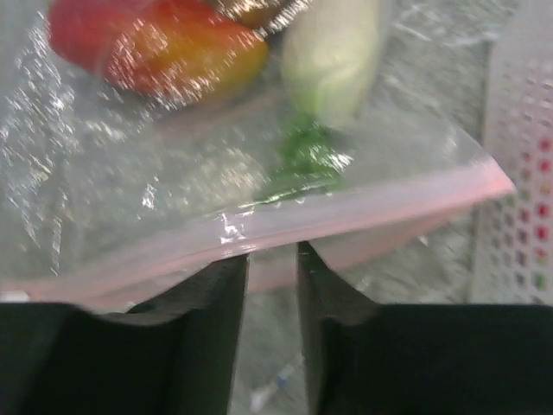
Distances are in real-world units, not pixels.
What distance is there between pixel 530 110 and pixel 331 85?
105 millimetres

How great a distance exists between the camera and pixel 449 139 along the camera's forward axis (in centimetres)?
23.6

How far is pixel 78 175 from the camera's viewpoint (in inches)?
7.68

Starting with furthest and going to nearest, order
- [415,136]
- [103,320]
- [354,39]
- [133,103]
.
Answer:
[415,136] → [133,103] → [354,39] → [103,320]

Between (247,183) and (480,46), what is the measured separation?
20.6cm

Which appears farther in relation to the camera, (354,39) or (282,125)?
(282,125)

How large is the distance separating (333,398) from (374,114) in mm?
200

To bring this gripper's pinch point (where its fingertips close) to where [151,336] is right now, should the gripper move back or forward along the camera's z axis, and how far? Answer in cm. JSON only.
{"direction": "back", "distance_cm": 10.2}

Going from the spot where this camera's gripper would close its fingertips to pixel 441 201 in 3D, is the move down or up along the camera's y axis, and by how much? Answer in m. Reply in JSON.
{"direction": "up", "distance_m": 0.020}

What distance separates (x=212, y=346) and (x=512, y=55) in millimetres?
240

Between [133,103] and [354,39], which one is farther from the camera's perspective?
[133,103]

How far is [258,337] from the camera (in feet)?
0.644

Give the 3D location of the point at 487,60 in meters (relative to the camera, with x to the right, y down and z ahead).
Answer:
(0.153, -0.108, 0.251)

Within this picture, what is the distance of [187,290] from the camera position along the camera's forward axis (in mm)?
88

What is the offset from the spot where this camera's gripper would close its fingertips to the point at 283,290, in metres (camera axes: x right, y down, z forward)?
(0.006, 0.032, 0.053)

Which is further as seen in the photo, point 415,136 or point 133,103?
point 415,136

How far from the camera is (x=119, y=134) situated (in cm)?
20.2

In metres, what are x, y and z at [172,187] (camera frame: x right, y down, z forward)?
(-0.066, -0.011, 0.202)

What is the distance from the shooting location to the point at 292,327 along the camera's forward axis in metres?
0.200

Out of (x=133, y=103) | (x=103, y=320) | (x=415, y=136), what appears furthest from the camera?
(x=415, y=136)

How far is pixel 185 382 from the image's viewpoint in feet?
0.213

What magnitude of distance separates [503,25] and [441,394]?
31.9 centimetres

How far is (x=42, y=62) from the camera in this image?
0.202 metres

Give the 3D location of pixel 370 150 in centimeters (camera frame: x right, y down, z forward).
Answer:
(5.8, -3.7, 22.5)

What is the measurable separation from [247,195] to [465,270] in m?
0.150

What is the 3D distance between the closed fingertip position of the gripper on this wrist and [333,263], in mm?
70

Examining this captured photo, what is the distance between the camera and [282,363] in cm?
19.6
